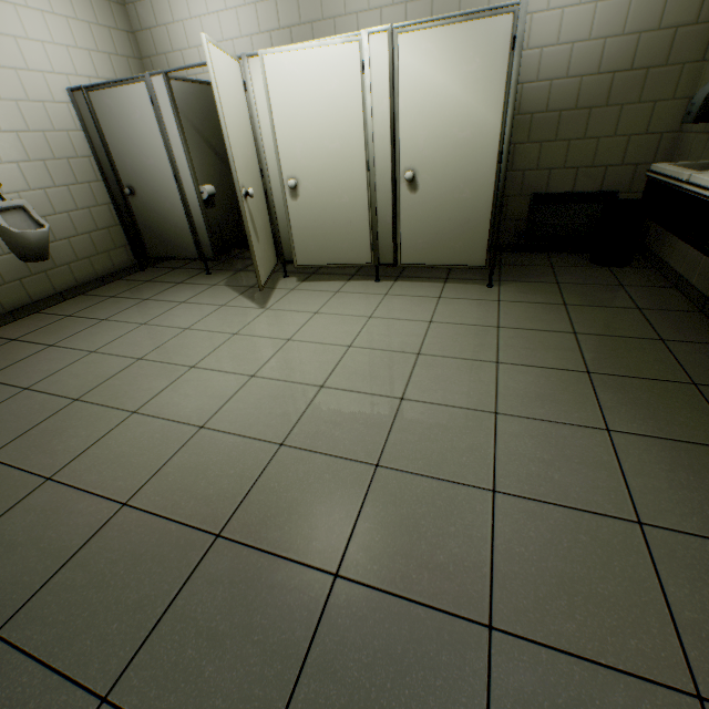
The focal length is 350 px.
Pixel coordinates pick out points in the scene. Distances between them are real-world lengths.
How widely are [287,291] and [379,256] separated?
3.28ft

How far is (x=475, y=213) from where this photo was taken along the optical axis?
3.04 metres

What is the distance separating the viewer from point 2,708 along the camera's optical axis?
99cm

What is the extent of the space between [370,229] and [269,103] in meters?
1.34

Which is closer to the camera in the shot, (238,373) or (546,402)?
(546,402)

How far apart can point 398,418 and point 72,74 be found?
502cm

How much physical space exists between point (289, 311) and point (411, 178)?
1.55 m

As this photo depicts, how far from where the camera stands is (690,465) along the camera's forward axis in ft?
4.89

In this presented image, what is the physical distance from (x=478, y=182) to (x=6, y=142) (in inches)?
171

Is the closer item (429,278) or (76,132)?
(429,278)

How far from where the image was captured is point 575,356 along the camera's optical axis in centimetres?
224

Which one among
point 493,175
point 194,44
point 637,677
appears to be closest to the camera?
point 637,677

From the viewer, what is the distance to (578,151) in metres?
3.52

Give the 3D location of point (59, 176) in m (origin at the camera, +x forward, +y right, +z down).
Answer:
(3.77, -3.14, -1.89)

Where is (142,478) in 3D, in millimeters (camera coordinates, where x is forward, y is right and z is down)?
(1669, -999, 582)

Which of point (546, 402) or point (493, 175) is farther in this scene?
point (493, 175)

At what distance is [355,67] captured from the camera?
9.12 ft

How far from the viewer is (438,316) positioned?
288 cm

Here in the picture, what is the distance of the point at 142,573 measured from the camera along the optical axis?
50.6 inches

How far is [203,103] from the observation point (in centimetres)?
399

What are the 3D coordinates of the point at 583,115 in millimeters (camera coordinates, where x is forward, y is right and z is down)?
(3377, 2179, -2274)

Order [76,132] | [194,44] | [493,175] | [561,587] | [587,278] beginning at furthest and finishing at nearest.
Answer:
1. [194,44]
2. [76,132]
3. [587,278]
4. [493,175]
5. [561,587]

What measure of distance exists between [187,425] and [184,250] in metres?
3.08
